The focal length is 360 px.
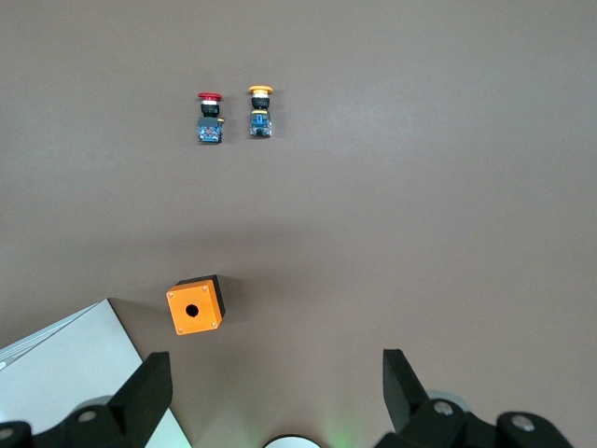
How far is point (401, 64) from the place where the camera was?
58.9cm

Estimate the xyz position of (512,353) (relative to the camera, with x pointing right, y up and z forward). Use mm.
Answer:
(399, -240, 673)

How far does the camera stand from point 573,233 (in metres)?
0.632

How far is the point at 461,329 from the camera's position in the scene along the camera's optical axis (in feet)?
2.185

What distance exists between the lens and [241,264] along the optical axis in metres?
0.650

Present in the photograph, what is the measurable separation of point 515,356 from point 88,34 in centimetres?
94.3

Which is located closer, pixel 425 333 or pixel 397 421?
pixel 397 421

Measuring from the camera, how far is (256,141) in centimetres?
61.3

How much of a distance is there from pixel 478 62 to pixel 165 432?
850 mm

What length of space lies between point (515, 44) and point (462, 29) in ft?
0.298

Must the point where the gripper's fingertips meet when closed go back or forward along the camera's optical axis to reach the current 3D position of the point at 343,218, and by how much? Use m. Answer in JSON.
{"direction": "forward", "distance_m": 0.470}

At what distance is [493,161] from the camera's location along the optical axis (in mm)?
613

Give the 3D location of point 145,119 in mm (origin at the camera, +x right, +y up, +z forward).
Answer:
(-264, 179, 609)

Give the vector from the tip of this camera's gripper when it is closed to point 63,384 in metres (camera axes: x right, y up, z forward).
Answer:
(-0.314, -0.158, 0.326)

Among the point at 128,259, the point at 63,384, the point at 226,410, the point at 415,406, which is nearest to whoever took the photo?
the point at 415,406

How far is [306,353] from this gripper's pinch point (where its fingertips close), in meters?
0.546

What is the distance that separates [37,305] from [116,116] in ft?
1.257

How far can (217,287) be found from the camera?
0.647m

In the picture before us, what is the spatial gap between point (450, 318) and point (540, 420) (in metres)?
0.616

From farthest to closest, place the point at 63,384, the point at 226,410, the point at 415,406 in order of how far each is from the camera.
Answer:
the point at 226,410
the point at 63,384
the point at 415,406

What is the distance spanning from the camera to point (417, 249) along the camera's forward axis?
2.105 ft

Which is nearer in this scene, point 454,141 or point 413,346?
point 454,141

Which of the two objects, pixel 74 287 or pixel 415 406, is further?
pixel 74 287

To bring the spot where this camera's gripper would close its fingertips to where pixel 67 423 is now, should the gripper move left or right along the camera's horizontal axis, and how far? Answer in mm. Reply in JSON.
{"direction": "left", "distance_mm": 54}

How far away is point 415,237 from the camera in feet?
2.093

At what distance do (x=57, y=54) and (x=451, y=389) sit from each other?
919 millimetres

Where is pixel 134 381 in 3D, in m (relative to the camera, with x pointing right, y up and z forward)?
(-0.058, -0.054, 0.125)
